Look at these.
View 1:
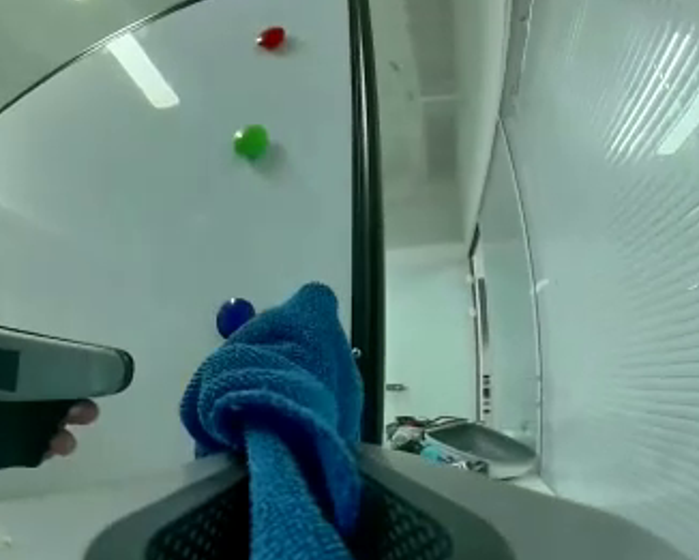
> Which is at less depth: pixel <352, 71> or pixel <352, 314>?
Pixel <352, 314>.
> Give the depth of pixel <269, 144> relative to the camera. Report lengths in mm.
Approximately 248 mm.
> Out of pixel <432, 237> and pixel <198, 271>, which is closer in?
Pixel <198, 271>.
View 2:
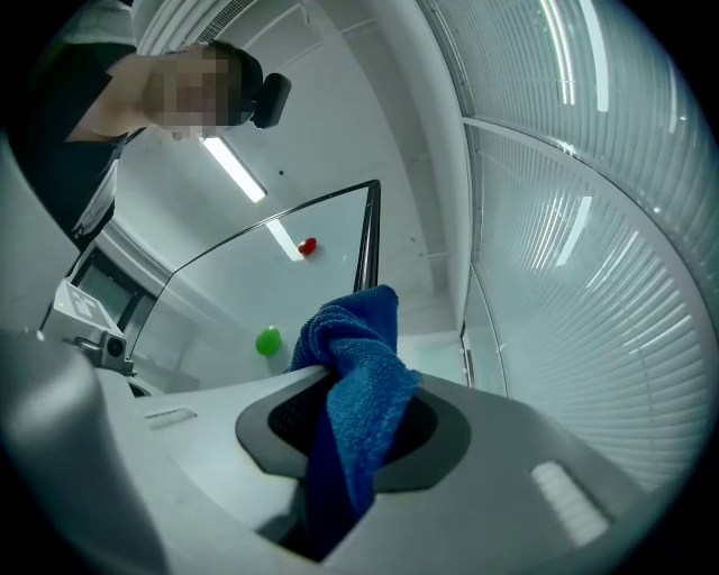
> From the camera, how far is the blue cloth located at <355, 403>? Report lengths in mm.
Approximately 70 mm.
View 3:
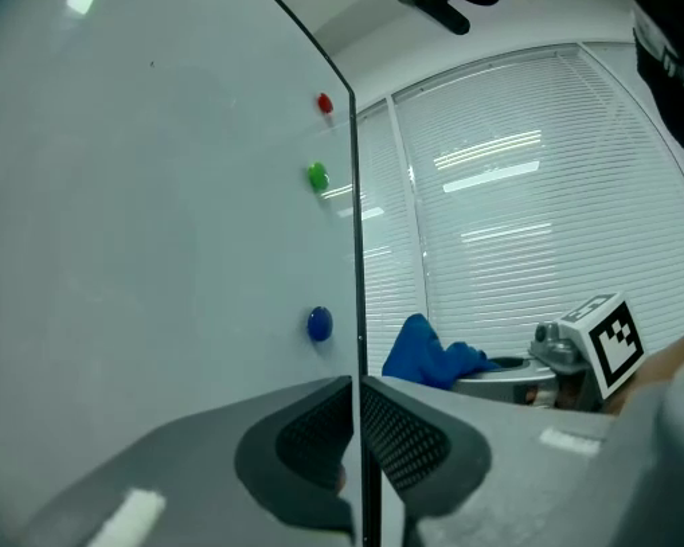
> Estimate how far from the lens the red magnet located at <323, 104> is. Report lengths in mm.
Approximately 226 mm.
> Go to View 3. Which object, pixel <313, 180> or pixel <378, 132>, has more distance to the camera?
Pixel <378, 132>.
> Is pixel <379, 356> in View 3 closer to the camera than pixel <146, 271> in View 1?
Nope.
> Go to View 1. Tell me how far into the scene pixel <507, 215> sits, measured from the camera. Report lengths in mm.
Approximately 1720 mm.
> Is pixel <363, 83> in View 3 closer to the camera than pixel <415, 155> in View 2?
Yep.
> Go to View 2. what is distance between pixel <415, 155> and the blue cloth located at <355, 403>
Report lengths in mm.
Approximately 2173 mm.
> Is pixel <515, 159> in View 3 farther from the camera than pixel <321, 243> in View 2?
Yep.
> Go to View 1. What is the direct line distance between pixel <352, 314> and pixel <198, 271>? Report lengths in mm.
Approximately 120 mm.
